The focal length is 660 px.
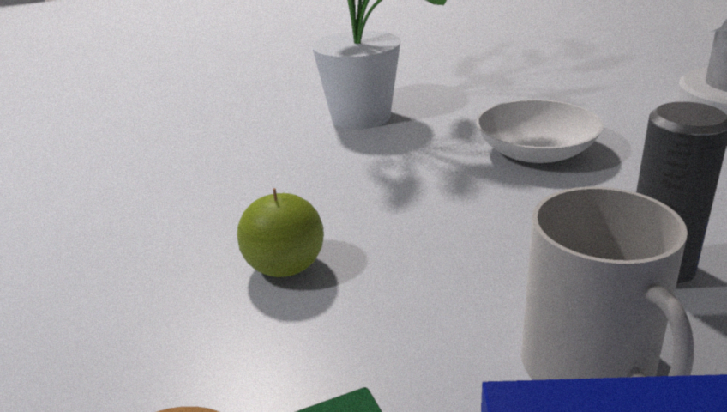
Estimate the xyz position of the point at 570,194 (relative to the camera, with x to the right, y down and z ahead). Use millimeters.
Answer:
(134, -8, 427)

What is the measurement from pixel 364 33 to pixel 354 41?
0.139 feet

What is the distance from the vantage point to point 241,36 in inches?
47.60

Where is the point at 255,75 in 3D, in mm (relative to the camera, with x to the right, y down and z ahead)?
(-165, -199, 1008)

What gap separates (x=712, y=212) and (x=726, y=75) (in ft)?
0.766

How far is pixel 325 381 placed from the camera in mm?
444

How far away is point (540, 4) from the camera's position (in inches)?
50.52

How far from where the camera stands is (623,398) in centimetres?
19.0

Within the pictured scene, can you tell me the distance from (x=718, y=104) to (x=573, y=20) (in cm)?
48.9

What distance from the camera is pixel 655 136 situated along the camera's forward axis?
463 millimetres

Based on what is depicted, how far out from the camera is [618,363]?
15.38 inches

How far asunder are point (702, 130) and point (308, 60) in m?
0.718

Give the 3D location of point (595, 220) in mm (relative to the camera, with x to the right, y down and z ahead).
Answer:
(154, 9, 438)

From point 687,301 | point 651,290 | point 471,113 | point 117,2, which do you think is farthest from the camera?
point 117,2

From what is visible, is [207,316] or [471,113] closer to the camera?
[207,316]

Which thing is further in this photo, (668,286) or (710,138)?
(710,138)

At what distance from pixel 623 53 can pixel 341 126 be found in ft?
1.572

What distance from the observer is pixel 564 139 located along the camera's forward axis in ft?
2.420

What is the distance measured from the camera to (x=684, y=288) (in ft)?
1.661

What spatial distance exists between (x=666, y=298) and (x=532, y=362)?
107 millimetres

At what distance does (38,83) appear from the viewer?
3.403 feet

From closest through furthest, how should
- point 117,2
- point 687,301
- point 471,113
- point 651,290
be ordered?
point 651,290 < point 687,301 < point 471,113 < point 117,2
